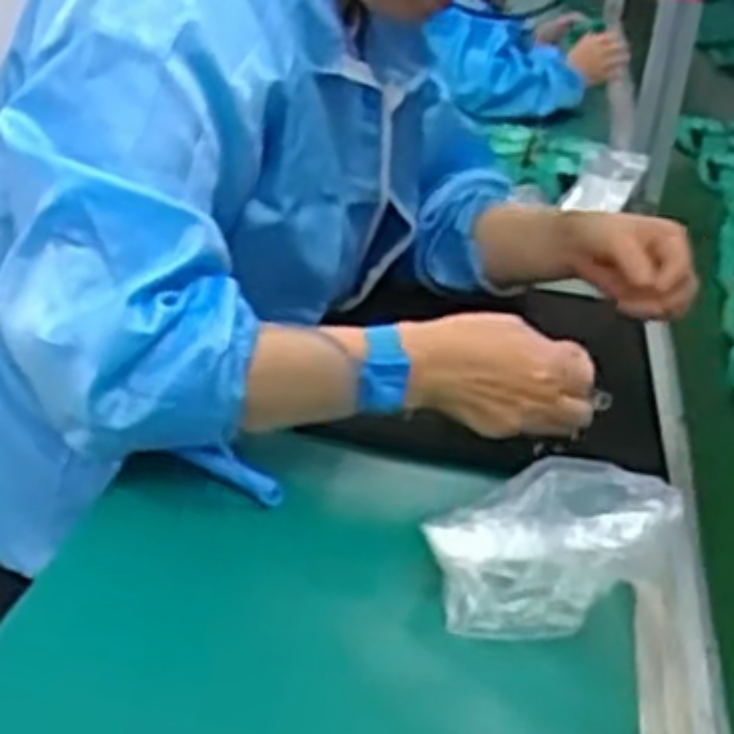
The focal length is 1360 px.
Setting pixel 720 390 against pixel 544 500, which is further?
pixel 720 390

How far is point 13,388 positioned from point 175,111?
0.788ft

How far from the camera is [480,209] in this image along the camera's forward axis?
1111 millimetres

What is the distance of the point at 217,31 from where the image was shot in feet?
2.585

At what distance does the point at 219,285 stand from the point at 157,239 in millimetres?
47

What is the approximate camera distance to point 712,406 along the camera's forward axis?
42.00 inches

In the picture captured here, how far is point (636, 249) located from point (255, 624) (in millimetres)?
397

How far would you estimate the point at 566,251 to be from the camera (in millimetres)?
1003

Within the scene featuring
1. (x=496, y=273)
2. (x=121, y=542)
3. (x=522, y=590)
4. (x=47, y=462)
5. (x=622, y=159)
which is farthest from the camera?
(x=622, y=159)

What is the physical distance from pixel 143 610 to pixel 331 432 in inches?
7.55

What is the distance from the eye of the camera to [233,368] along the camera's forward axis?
76.2cm

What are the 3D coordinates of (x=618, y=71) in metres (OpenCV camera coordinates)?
(0.413, -0.485, 2.185)

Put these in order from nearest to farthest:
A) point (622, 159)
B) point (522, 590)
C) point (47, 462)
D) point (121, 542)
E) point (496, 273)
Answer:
point (522, 590), point (121, 542), point (47, 462), point (496, 273), point (622, 159)

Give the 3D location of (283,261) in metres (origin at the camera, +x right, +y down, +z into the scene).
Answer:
(-0.054, -0.069, 0.882)

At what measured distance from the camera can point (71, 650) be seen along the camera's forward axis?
715mm

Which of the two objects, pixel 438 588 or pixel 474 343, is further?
pixel 474 343

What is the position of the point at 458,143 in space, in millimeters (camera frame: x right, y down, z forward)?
(80, -195, 1172)

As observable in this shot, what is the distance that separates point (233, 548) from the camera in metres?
0.765

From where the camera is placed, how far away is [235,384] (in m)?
0.766

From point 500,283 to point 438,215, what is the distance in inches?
3.12

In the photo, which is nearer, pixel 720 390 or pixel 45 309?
pixel 45 309

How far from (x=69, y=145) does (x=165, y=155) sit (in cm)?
5.6

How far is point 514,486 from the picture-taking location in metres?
0.782
